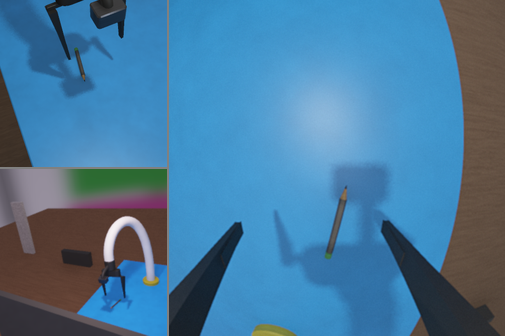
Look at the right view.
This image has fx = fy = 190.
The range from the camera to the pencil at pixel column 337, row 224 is 0.19m.
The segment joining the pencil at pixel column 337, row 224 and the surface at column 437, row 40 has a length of 0.25m.
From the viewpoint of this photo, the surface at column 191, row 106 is 0.18m away.
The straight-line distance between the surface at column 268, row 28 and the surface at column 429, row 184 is 0.26m.
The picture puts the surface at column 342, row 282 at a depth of 0.22m.
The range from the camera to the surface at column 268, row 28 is 0.17m.
